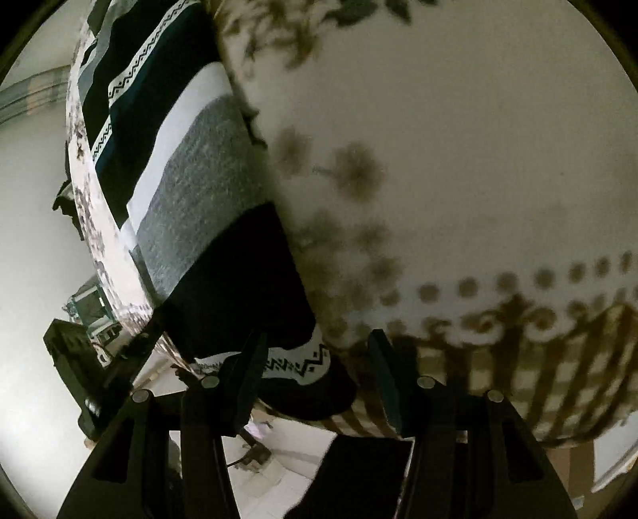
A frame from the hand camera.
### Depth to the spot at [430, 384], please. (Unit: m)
0.076 m.

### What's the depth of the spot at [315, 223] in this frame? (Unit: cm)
10.0 cm.

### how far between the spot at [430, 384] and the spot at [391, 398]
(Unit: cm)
1.5 cm.

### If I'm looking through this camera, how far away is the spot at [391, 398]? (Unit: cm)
8.0 cm.

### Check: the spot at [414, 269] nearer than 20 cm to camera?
Yes.

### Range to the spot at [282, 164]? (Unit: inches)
3.6 in.

